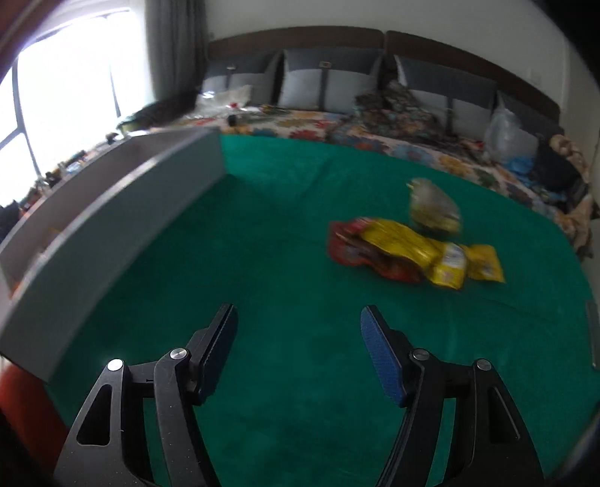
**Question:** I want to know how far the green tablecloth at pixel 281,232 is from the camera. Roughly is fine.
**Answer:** 11 inches

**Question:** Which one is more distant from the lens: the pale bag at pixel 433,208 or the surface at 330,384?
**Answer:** The pale bag at pixel 433,208

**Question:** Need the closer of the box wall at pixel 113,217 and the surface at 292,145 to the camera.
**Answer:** The box wall at pixel 113,217

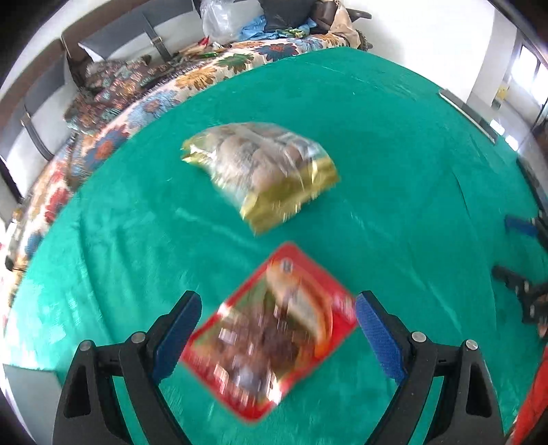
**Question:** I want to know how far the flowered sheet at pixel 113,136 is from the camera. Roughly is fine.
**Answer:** 16 inches

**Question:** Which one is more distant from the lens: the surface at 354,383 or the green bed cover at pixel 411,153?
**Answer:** The green bed cover at pixel 411,153

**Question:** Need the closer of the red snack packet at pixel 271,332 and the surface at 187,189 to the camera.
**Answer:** The red snack packet at pixel 271,332

